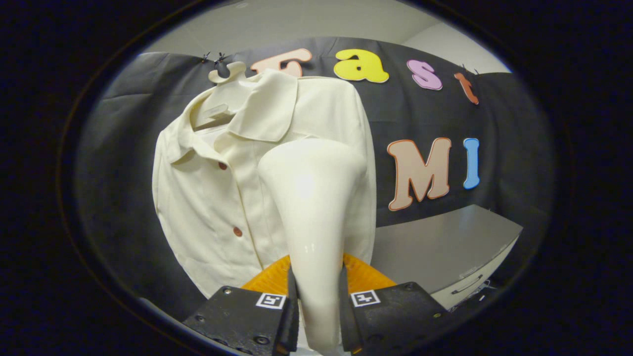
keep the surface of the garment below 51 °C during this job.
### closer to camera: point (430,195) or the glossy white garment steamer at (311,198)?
The glossy white garment steamer at (311,198).

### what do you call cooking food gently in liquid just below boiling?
simmering

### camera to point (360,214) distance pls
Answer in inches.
7.3 inches.

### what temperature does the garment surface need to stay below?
51 °c

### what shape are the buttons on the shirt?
the buttons are round.

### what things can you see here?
a shirt, a glossy white tool, colorful letters, dark fabric, a grey cabinet

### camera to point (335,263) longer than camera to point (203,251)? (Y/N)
N.

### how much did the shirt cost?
i can't tell the price of the shirt from a photo.

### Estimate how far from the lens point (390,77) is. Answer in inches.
19.0 inches.

